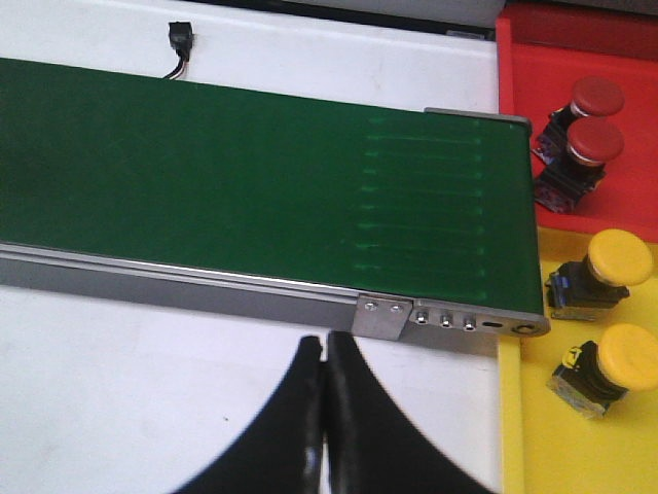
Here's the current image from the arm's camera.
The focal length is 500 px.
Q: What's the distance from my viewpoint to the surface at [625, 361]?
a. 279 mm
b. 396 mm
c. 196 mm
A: a.
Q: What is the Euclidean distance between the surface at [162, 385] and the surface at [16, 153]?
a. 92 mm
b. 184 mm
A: b.
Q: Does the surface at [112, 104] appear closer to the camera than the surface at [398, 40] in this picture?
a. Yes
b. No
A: a.
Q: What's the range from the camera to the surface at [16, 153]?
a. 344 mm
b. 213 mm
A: a.
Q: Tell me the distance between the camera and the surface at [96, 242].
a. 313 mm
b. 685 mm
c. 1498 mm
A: a.
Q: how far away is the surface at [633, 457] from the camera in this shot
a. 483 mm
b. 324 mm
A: b.
